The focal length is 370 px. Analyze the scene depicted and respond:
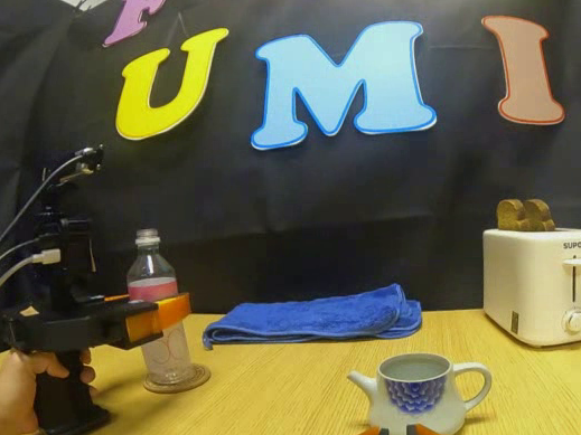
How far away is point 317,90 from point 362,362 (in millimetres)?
560

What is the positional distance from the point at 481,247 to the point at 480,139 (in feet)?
0.759

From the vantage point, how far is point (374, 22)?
65.7 centimetres

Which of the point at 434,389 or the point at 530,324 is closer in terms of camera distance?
the point at 434,389

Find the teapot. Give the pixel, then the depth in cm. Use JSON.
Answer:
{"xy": [419, 394], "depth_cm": 21.0}

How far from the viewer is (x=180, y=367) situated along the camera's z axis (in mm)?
388

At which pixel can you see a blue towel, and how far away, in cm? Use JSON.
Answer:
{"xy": [312, 317], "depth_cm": 54.8}

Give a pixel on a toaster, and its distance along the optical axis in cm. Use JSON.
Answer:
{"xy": [543, 283], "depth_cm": 33.7}

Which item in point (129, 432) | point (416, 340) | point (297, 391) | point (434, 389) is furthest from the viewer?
point (416, 340)

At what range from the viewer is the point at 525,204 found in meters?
0.439

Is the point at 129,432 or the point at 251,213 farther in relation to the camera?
the point at 251,213

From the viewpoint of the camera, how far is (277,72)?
0.702m

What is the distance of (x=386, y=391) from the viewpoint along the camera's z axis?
22.3 cm

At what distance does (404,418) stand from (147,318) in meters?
0.253

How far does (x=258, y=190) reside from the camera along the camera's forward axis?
698 millimetres

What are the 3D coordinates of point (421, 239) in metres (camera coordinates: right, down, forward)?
(0.232, 0.043, 0.606)

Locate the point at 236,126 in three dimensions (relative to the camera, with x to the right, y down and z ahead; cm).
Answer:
(-11.8, -21.0, 71.4)

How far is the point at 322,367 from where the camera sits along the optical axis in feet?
1.350

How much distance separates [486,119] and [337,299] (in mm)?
475

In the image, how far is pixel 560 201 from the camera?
0.529 metres
